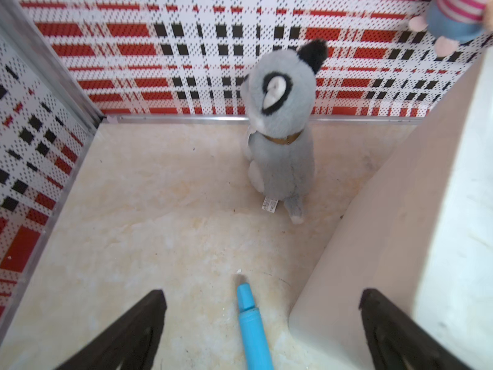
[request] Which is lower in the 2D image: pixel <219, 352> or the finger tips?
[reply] pixel <219, 352>
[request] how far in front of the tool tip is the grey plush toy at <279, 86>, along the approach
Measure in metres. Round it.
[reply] 0.20 metres
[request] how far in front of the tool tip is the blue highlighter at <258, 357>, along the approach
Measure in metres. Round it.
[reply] 0.08 metres
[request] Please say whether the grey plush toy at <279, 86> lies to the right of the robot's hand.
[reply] yes
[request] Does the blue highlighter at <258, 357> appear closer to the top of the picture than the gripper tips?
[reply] no
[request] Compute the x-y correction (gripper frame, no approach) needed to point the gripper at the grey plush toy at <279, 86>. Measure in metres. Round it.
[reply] right: 0.02 metres and up: 0.07 metres
